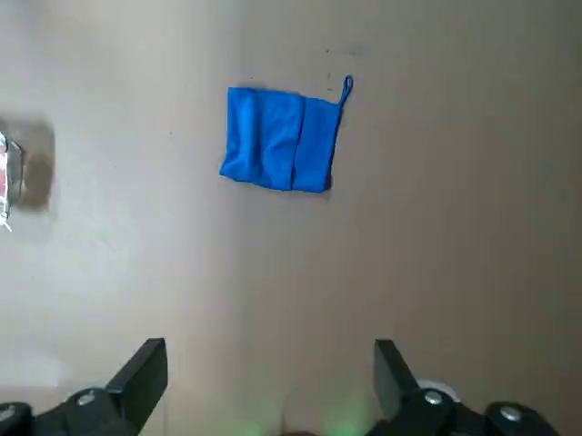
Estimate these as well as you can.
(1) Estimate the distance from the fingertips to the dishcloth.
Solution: Approximately 43.5cm
